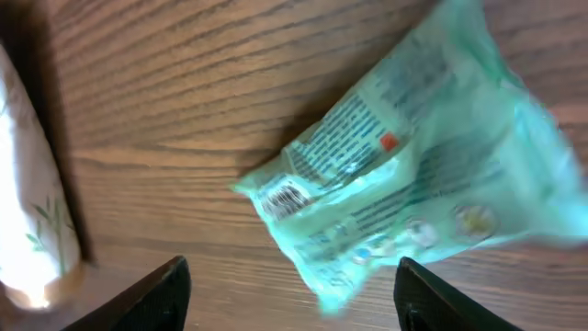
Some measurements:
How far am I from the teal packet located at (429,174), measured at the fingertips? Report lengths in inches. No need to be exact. 3in
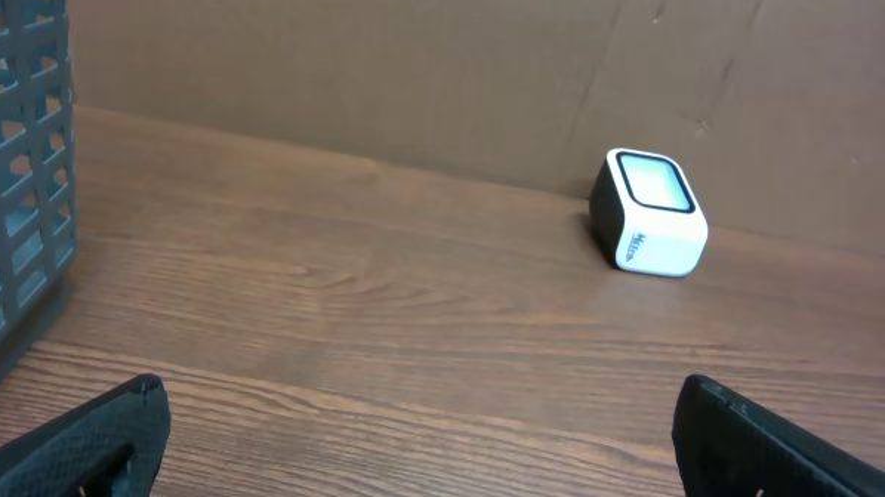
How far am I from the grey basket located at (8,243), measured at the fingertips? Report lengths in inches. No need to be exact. 10in
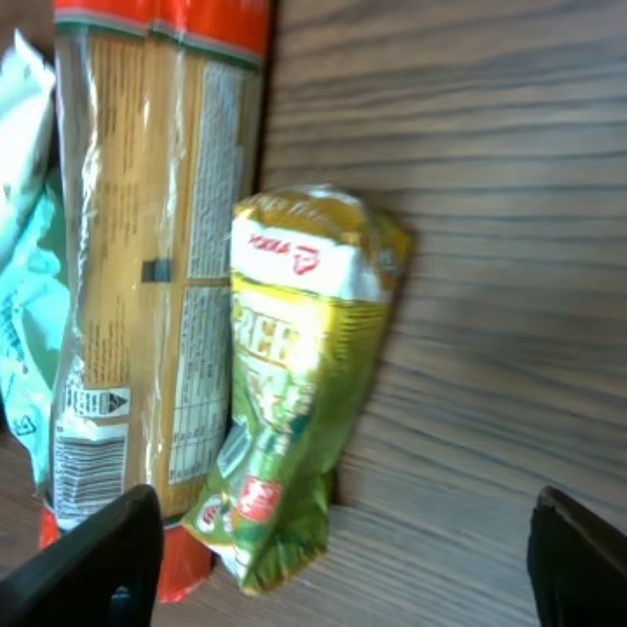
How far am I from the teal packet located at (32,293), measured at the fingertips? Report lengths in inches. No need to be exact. 7in
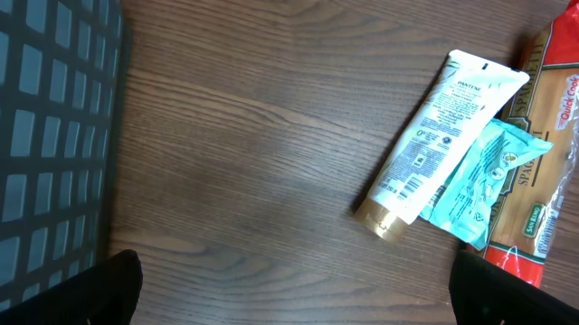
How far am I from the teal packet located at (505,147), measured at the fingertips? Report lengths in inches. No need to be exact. 11in
